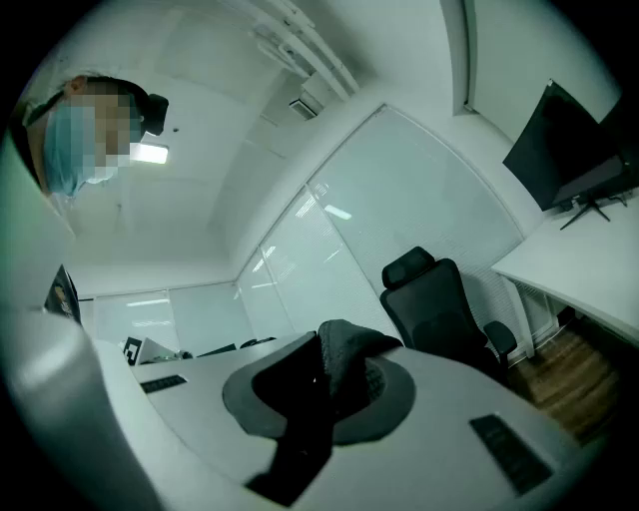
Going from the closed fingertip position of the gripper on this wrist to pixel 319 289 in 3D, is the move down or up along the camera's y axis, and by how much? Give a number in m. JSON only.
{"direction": "down", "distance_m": 0.309}

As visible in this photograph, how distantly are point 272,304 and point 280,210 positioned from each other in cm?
141.2

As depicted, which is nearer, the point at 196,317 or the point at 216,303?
the point at 196,317

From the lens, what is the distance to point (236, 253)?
297.5cm

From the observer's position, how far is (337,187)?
143.9 cm

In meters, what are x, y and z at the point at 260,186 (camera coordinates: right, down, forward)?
(-1.031, -1.223, 2.369)

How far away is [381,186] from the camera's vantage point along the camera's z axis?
1.167m

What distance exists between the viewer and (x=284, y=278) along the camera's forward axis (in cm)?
198.3

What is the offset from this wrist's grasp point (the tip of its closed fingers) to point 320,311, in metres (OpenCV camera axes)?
(0.021, 0.552, 1.485)

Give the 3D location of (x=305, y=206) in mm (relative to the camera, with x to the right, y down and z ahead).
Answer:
(-174, -599, 1724)

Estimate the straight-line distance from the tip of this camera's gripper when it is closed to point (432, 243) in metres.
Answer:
1.191

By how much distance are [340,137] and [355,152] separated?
30.2 cm

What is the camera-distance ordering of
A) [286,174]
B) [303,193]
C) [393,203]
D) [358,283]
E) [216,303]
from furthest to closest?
[216,303]
[286,174]
[303,193]
[358,283]
[393,203]

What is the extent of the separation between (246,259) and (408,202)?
2688mm

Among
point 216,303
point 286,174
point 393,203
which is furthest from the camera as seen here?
point 216,303

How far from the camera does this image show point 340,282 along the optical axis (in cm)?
143.7

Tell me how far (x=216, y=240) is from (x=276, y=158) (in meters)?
2.522

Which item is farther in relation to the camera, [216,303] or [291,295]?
[216,303]

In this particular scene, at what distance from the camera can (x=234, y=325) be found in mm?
2523

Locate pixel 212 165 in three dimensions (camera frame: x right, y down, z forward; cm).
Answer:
(-196.3, -167.4, 215.6)

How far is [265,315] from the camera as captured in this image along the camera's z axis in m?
2.336

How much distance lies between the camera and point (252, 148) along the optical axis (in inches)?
83.06

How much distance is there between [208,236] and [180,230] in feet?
2.289

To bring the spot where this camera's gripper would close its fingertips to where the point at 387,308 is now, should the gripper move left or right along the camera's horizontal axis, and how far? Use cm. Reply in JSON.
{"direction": "right", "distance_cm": 48.5}

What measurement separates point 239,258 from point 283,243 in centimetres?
148.2

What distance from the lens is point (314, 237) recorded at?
1640 millimetres

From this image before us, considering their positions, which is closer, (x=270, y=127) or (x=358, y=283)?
(x=358, y=283)
